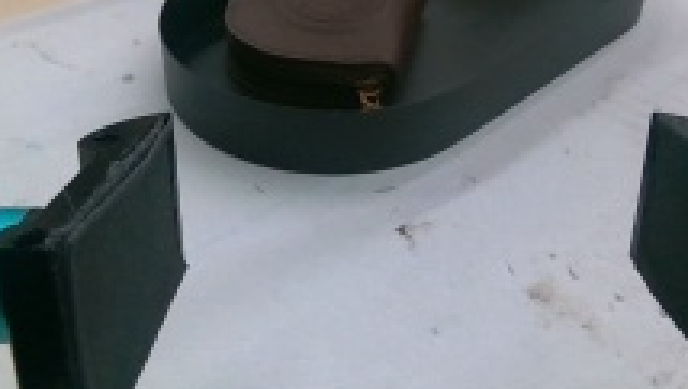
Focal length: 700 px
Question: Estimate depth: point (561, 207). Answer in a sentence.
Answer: It's roughly 26.3 centimeters from the lens.

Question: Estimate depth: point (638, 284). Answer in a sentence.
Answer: It's roughly 23.4 centimeters from the lens.

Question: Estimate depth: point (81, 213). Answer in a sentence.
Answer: It's roughly 7.6 centimeters from the lens.

